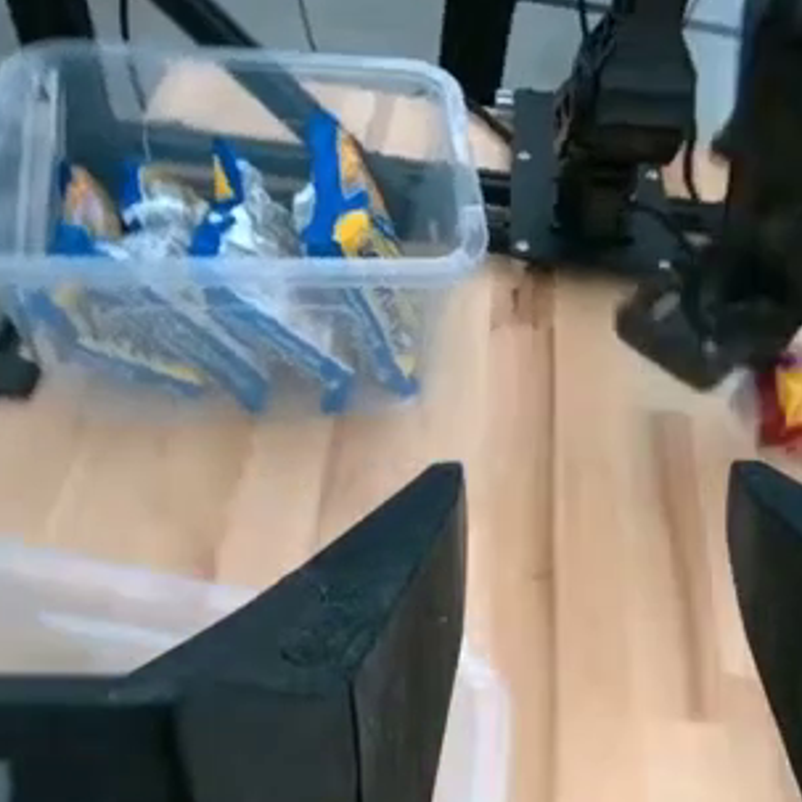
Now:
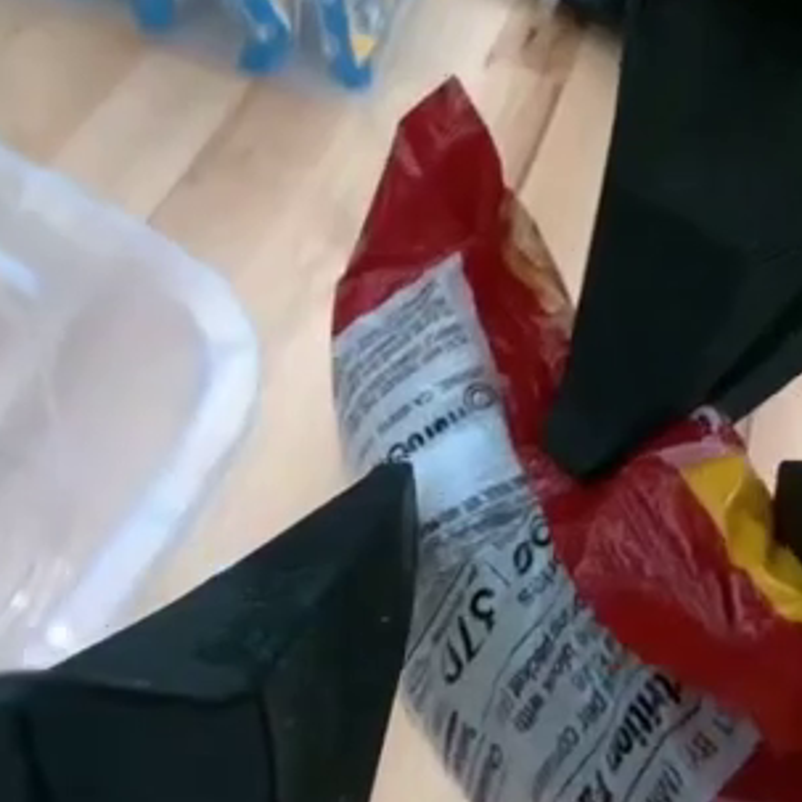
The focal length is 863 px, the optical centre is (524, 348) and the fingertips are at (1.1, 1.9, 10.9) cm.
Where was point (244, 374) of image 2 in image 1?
[500, 721]
